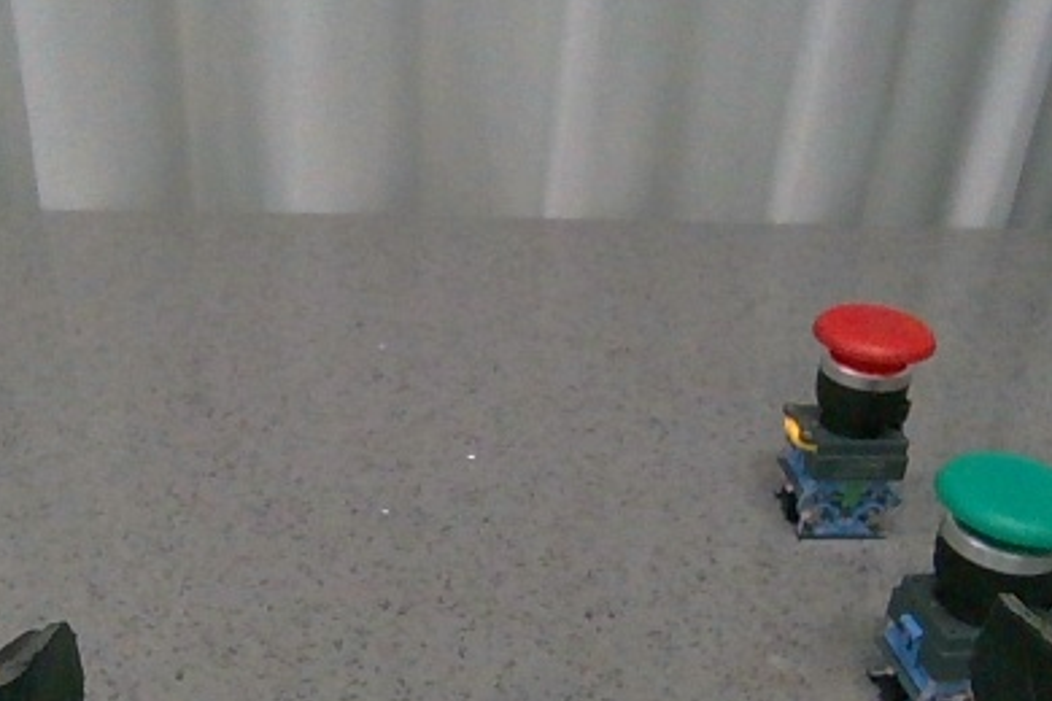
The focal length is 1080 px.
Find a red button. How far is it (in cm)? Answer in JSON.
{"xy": [869, 338], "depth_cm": 34.7}
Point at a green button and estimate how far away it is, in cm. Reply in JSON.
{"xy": [1012, 500], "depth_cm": 26.7}
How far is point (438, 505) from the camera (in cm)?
39.8
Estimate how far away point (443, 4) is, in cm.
64.5
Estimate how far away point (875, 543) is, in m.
0.380
